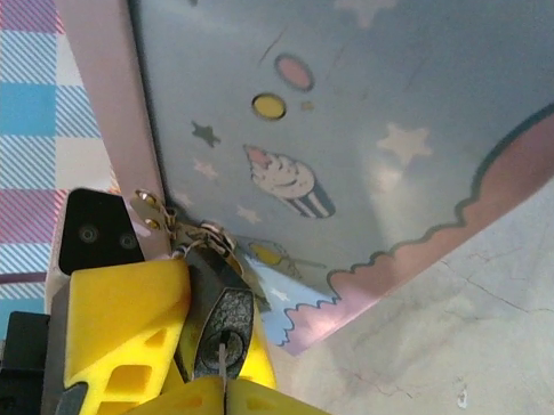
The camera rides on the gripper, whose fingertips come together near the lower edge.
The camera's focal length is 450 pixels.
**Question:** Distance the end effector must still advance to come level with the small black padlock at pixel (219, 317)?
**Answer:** 1.6 centimeters from the fingertips.

